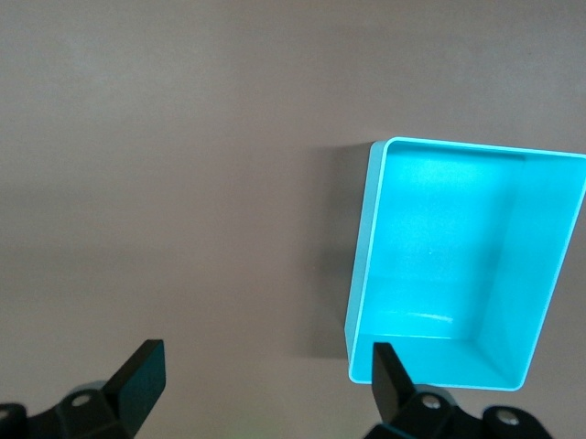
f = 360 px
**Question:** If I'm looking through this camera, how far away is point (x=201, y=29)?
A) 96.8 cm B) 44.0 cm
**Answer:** B)

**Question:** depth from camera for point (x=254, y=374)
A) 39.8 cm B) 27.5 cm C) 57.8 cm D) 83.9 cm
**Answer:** C)

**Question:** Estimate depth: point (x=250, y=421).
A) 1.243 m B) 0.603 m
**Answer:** B)

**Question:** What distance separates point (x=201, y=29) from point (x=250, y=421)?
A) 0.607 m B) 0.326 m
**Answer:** A)

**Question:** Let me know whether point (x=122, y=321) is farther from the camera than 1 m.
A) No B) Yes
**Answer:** A)

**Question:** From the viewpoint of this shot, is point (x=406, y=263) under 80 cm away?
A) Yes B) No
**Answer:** A)

